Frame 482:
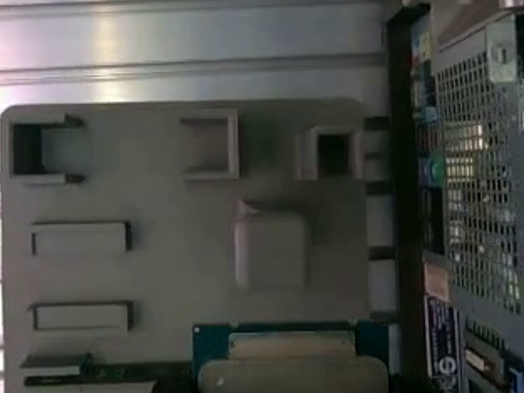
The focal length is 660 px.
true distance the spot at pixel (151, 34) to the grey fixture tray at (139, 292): 0.15 metres.
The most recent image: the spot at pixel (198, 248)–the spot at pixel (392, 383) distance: 0.26 metres.
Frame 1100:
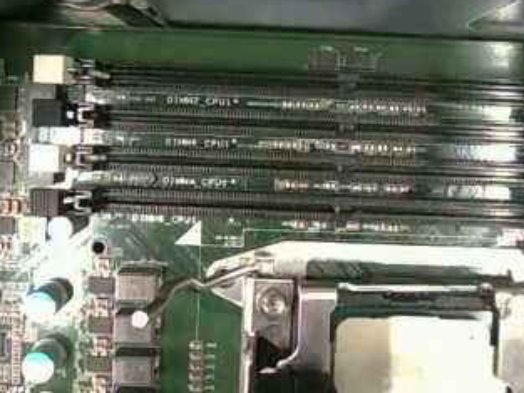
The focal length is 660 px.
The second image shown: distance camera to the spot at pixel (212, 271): 0.17 metres.
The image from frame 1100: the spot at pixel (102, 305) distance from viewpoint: 0.17 metres.
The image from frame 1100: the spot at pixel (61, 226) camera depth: 0.16 metres.
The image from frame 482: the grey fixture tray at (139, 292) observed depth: 0.40 metres.
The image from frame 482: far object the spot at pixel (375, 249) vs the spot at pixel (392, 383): The spot at pixel (375, 249).
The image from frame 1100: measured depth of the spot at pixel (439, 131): 0.17 metres.
